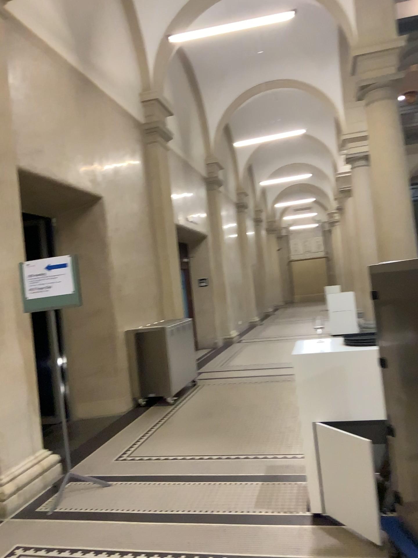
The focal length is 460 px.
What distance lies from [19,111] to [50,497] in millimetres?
3355

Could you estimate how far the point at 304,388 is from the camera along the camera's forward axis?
2.80 metres

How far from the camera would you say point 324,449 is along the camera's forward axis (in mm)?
2721

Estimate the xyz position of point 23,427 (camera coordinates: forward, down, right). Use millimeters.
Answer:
(3689, 1189, -1477)

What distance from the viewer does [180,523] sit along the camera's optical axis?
2.90 meters

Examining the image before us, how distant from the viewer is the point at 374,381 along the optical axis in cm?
270

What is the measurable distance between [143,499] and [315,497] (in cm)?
122

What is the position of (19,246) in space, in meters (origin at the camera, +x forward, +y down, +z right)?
(3.86, -0.26, -1.58)

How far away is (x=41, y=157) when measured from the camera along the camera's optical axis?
4.50 meters

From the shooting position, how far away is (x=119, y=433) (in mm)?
4812

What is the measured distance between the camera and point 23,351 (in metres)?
3.75

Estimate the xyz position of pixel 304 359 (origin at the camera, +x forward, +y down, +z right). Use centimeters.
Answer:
(287, 51, 59)

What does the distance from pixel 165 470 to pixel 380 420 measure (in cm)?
186

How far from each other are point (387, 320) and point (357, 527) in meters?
1.25

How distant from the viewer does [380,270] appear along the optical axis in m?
2.13

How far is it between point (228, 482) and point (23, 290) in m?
2.17

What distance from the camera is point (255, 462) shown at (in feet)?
12.2
